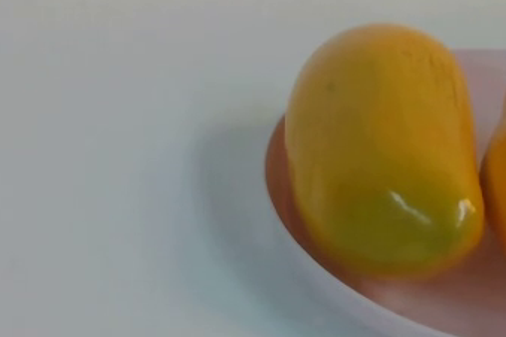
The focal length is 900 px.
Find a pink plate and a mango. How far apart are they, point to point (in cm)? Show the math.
Pink plate: pixel (478, 319), depth ≈ 29.4 cm
Mango: pixel (379, 120), depth ≈ 28.6 cm
Difference in the image plane ≈ 7.2 cm
Depth difference = 29.4 - 28.6 = 0.8 cm
Total distance = √(difference in the image plane² + depth difference²) = √(7.2² + 0.8²) = 7.2 cm
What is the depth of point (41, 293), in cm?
31.6
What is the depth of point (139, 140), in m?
0.384
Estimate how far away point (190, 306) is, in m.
0.308
